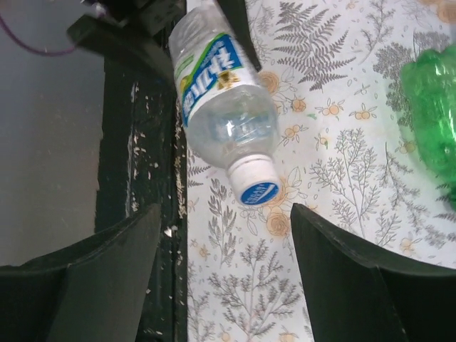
Which way would a fan aimed from the white cap located at [252, 174] at the green bottle located at [428, 78] push the air, left or right as seen by the camera?
1: left
2: right

2: right

Going straight to the green bottle located at [428, 78] from the white cap located at [252, 174], does the wrist move toward the image's left or right side?
1: right
2: left

1: right

Were both items moved onto the same ray from the camera without changing their distances, which would be the occluded one, the green bottle located at [428, 78] or the white cap located at [252, 174]?
1: the white cap
2: the green bottle

2: the green bottle

